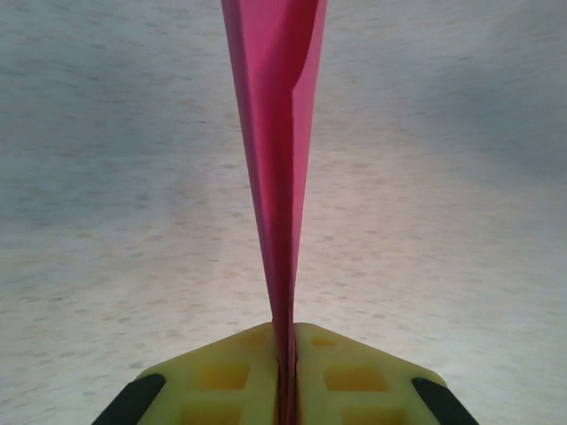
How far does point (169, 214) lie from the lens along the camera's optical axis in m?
0.230

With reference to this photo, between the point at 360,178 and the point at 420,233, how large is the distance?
2.87 inches

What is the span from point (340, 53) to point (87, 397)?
1.019 feet

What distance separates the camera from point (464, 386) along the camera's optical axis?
11.38 inches

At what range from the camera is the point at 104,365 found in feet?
0.670

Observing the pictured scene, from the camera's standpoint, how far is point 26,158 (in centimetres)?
20.6

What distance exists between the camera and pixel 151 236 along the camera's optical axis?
224 millimetres

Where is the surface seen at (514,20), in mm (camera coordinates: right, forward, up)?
(259, 383, 215)

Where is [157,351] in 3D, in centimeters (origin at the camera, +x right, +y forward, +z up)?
(-7.9, 21.5, -8.8)

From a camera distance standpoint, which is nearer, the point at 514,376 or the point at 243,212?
the point at 243,212

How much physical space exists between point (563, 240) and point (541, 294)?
2.71 inches

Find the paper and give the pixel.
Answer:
(276, 133)

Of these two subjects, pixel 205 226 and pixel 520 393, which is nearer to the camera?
pixel 205 226

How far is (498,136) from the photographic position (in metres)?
0.347

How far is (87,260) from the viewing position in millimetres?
209

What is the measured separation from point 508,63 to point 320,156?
0.861 feet

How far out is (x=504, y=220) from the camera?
333 mm

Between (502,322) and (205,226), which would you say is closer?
(205,226)
